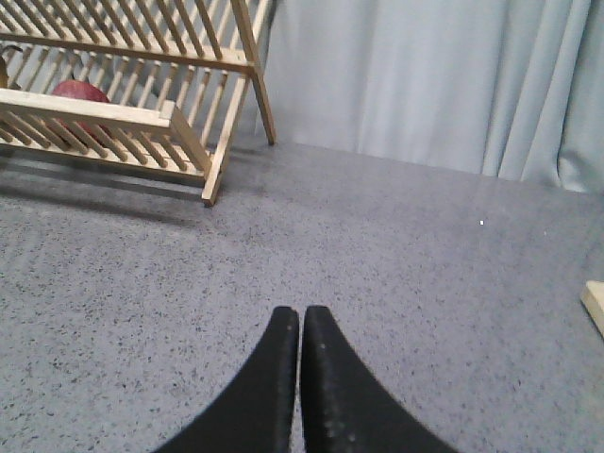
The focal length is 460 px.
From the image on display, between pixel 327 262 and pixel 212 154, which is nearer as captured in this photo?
pixel 327 262

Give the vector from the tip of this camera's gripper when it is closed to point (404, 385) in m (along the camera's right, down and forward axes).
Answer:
(0.065, 0.081, 0.183)

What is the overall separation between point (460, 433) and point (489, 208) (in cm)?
39.4

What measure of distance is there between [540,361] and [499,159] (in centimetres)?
45.6

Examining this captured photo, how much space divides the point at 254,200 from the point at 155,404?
308 mm

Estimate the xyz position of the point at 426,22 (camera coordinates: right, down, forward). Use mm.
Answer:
(183, -274, 693)

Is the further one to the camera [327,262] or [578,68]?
[578,68]

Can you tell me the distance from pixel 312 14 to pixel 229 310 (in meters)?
0.512

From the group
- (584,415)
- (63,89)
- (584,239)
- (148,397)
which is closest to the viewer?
(148,397)

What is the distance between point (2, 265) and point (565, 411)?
42.0 cm

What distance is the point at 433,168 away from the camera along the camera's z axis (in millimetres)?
742

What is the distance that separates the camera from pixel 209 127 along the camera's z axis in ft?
1.846

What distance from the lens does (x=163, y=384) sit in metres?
0.280

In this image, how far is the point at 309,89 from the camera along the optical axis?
75.1 centimetres

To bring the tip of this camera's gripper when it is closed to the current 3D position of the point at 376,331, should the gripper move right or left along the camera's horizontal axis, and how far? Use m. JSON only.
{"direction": "right", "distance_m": 0.055}

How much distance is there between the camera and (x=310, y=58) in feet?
2.392

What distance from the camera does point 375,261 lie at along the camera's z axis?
0.444 metres

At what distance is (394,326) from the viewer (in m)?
0.355

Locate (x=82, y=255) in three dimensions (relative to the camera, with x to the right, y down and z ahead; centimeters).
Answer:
(-18.8, 4.1, 40.1)

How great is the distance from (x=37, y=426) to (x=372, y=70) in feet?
2.124

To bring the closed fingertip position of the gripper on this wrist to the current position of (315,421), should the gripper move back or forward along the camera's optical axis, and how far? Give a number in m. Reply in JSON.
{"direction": "back", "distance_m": 0.033}

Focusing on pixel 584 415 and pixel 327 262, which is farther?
pixel 327 262

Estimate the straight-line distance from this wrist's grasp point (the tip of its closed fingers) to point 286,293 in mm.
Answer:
267

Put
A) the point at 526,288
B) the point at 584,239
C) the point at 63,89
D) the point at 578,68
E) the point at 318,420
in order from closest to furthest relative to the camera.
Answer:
the point at 318,420
the point at 526,288
the point at 63,89
the point at 584,239
the point at 578,68

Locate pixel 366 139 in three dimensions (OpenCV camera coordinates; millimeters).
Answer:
(107, -114, 775)

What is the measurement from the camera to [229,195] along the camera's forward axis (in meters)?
0.555

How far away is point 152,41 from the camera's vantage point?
1.925ft
